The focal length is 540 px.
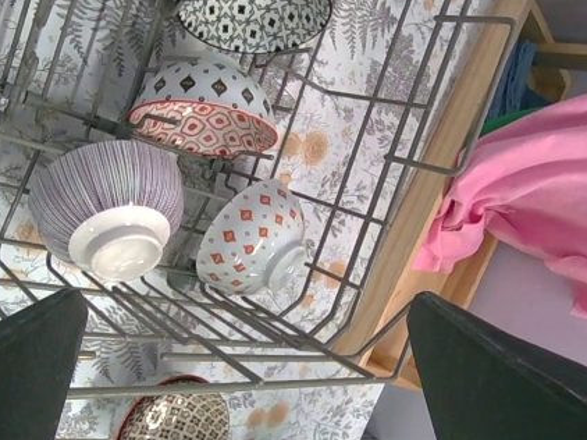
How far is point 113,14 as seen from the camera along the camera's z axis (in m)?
0.425

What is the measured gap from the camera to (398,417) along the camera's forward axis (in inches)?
37.43

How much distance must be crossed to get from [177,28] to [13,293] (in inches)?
10.32

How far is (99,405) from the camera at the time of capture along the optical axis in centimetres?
51.8

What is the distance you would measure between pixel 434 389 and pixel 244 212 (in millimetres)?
333

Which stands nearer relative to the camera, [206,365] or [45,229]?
[45,229]

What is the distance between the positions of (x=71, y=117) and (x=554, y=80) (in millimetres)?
743

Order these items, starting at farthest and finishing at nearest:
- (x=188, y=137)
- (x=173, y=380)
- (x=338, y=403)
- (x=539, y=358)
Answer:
(x=338, y=403)
(x=173, y=380)
(x=188, y=137)
(x=539, y=358)

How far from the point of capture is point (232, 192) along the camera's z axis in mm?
555

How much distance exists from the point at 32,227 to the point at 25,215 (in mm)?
12

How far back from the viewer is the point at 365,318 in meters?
0.743

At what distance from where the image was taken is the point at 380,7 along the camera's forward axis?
0.638 meters

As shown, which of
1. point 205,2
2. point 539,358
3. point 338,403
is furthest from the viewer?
point 338,403

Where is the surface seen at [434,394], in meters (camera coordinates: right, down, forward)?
(0.034, 0.042, 0.132)

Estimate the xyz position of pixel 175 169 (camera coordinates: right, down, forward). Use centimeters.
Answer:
(-8.4, -3.6, 38.3)

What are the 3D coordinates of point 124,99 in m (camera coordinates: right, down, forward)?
(-0.143, -0.102, 0.451)

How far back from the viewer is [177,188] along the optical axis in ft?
1.245

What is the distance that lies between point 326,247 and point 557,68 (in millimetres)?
466

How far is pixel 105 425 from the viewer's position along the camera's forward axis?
1.733ft

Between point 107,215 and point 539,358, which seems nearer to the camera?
point 539,358

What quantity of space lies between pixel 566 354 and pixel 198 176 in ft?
2.055

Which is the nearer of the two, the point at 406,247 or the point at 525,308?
the point at 406,247

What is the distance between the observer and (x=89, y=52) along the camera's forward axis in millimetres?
420
